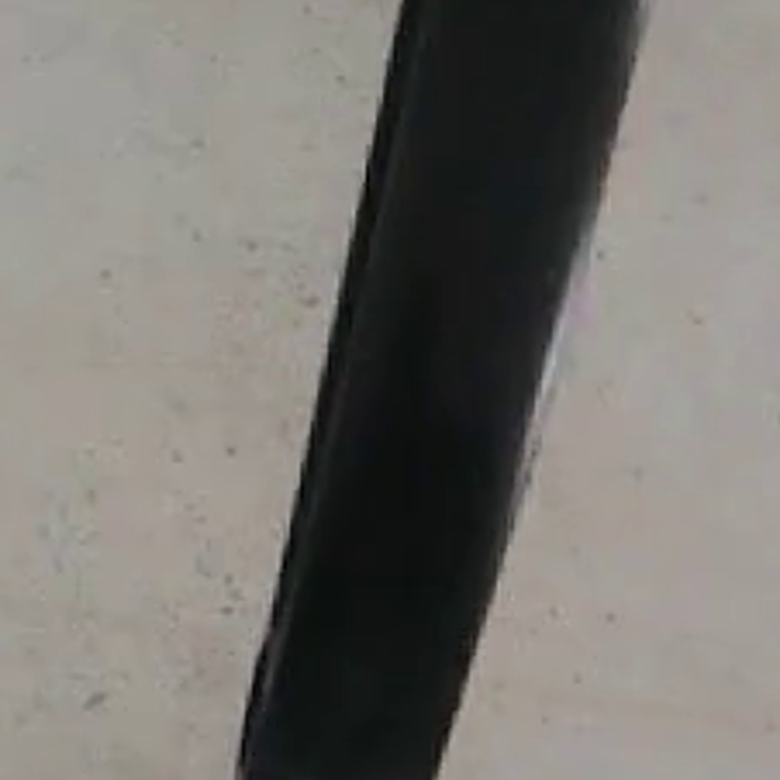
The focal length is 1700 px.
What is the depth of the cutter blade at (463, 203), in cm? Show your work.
True span ≈ 1.3 cm
Opposite edges: (367, 176), (589, 240)
Span in the image = √((589 - 367)² + (240 - 176)²) = 231 px
Depth = focal length × true span / span in the image = 1700 × 1.3 / 231 = 9.6 cm
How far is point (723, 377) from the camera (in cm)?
21.8
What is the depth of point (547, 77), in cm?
9.4
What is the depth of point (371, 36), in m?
0.210
